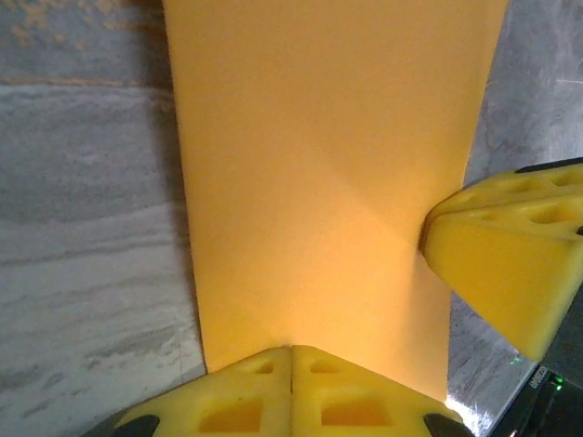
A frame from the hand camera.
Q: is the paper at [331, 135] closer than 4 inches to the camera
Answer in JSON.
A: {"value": true}
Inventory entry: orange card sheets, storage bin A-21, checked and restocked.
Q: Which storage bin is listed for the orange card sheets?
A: Bin A-21
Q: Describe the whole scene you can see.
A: A plain orange sheet, which looks like paper or card, fills the middle of the view over a grey, streaky surface. Yellow gripper fingers with cut-out openings reach in from the bottom edge, and another yellow piece with similar openings is at the right. A dark device with small green lights is partly visible in the bottom right corner.
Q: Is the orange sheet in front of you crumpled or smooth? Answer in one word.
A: Smooth
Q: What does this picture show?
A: It shows a plain orange sheet on a grey, streaked surface, with yellow gripper parts at the bottom and a similar yellow piece on the right.
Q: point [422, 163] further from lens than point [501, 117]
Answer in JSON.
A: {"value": false}
